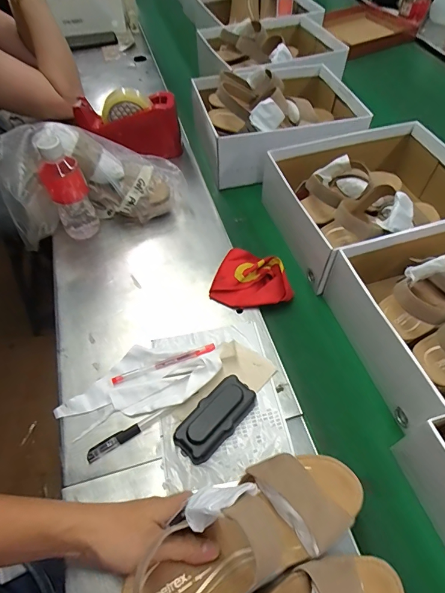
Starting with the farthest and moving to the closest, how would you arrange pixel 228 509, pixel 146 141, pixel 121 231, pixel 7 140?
pixel 146 141 → pixel 121 231 → pixel 7 140 → pixel 228 509

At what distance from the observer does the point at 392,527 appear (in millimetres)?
401

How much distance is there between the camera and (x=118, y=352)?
515 mm

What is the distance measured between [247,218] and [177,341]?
0.936 feet

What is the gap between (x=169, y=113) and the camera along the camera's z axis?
716 millimetres

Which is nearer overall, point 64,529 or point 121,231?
point 64,529

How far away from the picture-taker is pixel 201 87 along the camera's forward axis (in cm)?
76.3

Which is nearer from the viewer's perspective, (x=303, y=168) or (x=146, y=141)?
(x=303, y=168)

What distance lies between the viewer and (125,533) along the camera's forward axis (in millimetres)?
313

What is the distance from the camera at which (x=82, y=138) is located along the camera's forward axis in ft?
1.992

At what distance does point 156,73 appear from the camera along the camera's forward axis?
3.306ft

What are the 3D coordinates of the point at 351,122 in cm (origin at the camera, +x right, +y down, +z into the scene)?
(23.6, -31.7, 68.0)

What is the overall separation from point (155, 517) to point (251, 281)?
346 millimetres

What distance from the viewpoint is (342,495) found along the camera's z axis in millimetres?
369

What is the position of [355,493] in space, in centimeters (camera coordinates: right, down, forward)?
(13.2, 19.6, 37.0)

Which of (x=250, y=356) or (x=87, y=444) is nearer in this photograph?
(x=87, y=444)

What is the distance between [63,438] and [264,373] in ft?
0.862

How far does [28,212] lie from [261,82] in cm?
51.8

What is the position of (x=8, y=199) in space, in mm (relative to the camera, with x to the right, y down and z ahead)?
(-325, -147, 567)

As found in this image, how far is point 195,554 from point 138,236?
484 mm

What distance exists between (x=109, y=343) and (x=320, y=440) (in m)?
0.311

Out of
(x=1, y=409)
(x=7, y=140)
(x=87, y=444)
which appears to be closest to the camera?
(x=87, y=444)

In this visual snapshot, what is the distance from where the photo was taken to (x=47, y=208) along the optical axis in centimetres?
62.2
